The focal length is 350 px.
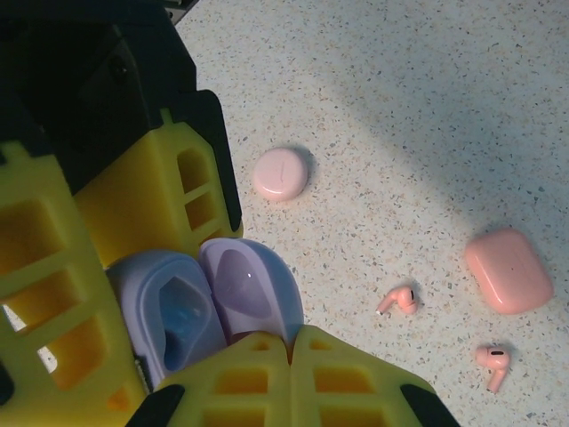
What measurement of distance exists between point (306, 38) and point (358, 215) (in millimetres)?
194

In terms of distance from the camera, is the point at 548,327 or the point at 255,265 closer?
the point at 255,265

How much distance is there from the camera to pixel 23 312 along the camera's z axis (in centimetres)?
5.7

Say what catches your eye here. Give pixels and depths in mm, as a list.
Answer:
- round pale pink case [281, 173]: 301 mm
- open lid [253, 289]: 83 mm
- closed coral case [508, 269]: 245 mm

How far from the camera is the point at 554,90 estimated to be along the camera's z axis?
289 mm

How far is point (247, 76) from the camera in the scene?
35.8cm

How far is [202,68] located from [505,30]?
29.5cm

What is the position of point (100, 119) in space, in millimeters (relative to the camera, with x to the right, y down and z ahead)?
(-44, -23, 81)

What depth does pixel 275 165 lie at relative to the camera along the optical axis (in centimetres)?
30.4

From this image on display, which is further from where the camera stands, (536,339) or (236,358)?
(536,339)

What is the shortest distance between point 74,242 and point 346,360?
2.23 inches

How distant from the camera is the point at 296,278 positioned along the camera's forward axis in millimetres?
295

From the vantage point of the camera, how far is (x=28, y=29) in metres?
0.07

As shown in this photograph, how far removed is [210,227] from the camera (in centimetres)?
9.3

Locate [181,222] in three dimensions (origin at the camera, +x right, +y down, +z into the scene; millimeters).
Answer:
(-25, 1, 84)

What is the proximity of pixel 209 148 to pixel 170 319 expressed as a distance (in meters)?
0.04

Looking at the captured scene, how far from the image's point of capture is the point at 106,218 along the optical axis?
9.2 cm

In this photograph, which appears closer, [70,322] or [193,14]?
[70,322]
